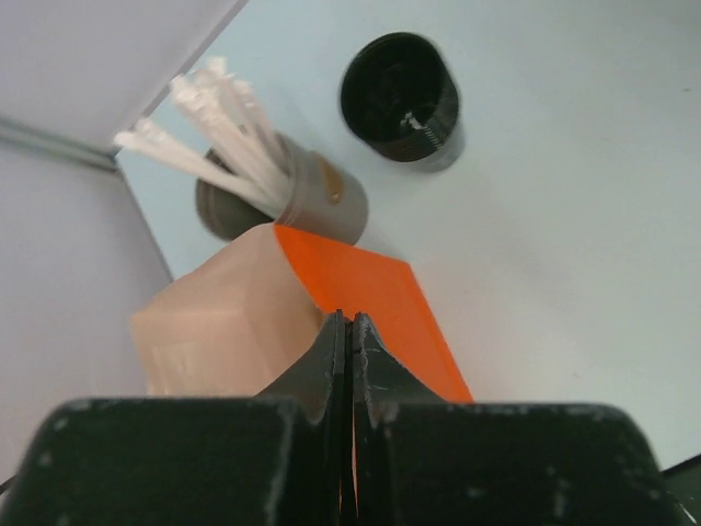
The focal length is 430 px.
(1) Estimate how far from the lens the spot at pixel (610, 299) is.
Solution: 38.1 centimeters
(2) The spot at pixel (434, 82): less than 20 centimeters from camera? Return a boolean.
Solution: False
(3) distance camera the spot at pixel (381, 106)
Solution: 39.2 centimeters
